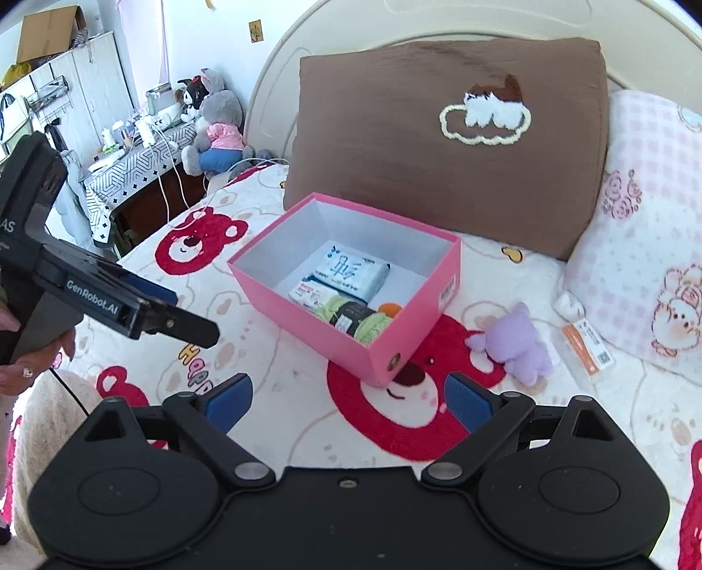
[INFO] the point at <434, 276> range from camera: 0.33 metres
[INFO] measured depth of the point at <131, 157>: 0.83 metres
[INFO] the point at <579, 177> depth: 0.31 metres
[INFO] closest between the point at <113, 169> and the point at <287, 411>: the point at <287, 411>
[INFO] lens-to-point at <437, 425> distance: 0.31 metres
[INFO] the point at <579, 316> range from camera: 0.33 metres
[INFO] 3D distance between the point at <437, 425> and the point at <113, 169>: 1.13 metres
